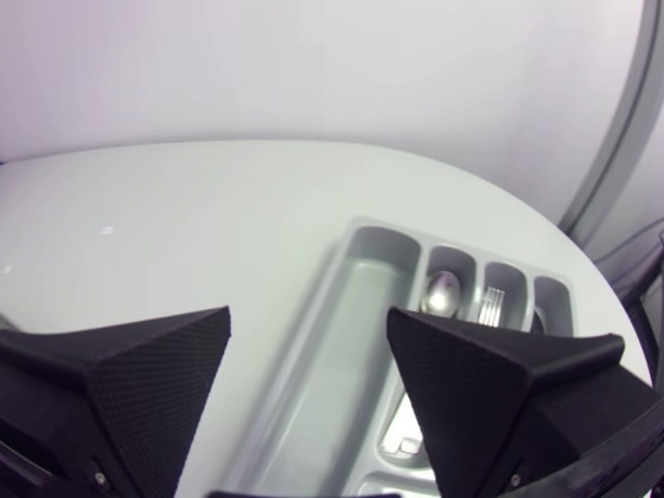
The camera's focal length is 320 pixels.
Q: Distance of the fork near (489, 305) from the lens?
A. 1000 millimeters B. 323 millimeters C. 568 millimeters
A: B
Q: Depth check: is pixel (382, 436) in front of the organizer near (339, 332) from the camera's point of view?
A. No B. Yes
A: B
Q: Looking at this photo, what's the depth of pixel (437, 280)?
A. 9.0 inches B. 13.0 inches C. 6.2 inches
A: B
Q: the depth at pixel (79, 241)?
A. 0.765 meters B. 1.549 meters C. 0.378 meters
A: C
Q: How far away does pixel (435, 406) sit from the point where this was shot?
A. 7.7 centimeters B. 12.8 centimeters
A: A
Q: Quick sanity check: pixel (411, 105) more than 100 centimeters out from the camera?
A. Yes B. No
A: B
